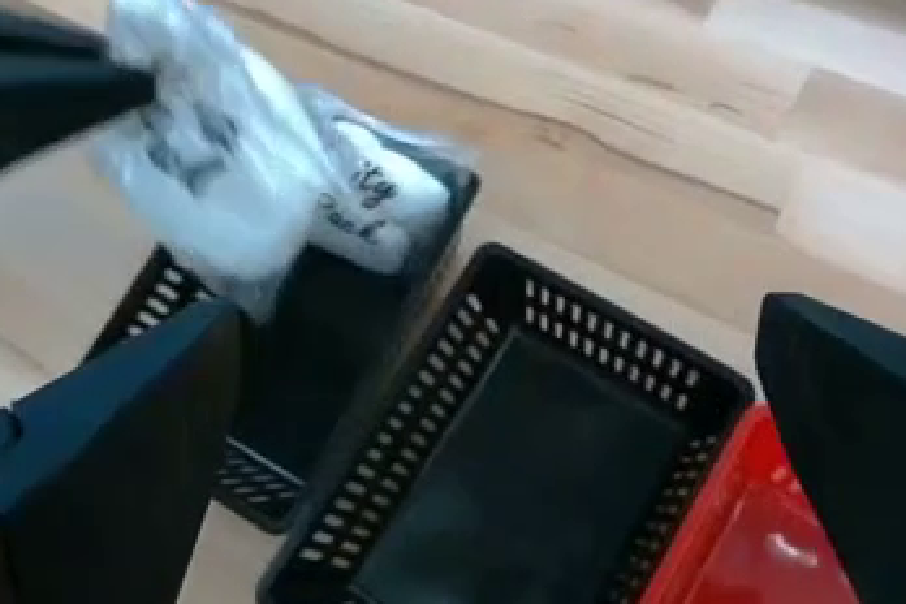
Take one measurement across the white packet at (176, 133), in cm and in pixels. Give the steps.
True size ≈ 6.2 cm
Endpoints: (122, 190), (253, 52)
Size in the image = √((253 − 122)² + (190 − 52)²) = 190 px
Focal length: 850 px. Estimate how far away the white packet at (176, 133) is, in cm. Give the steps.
Depth = focal length × true size ÷ size in the image = 850 × 6.2 ÷ 190 = 27.7 cm
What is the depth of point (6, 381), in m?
0.41
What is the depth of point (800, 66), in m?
0.39
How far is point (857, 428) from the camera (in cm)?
8.9
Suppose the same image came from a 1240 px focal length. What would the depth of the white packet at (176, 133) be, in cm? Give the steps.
Depth = focal length × true size ÷ size in the image = 1240 × 6.2 ÷ 190 = 40.5 cm
